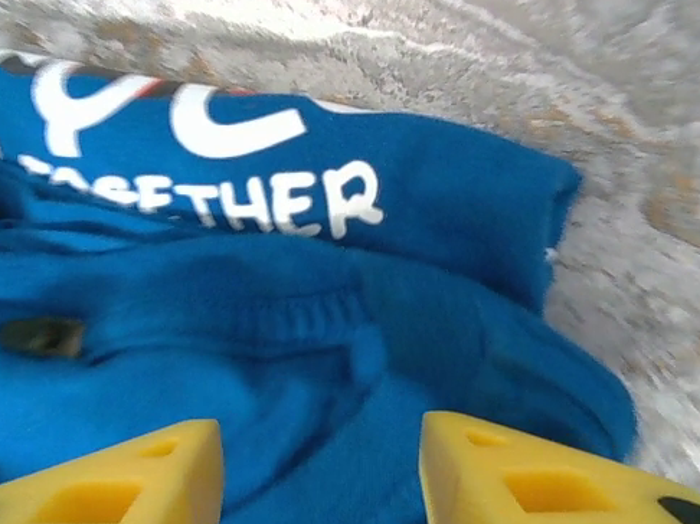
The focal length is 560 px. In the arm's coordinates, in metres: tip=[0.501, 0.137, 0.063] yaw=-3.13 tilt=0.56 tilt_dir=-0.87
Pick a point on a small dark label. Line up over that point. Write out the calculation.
Small dark label: pixel (39, 337)
Going straight down, the gripper lands at: (346, 416)
Error right in the picture ≈ -0.070 m
Error up in the picture ≈ 0.012 m
Picture right, in the arm's axes = (cos(yaw), sin(yaw)) = (cos(-3.13), sin(-3.13)) = (-1.000, -0.012)
Picture up, in the arm's axes = (-sin(yaw), cos(yaw)) = (0.012, -1.000)
Move = error right × picture right + error up × picture up = -0.070 × (-1.000, -0.012) + 0.012 × (0.012, -1.000) = (0.070, -0.011) m
Goal = tip + move = (0.501, 0.137) + (0.070, -0.011) = (0.571, 0.126) m
Distance to move = √(0.070² + (-0.011)²) = 0.071 m
Lined up already (within 0.02 m)? 0.071 ≥ 0.02, so no
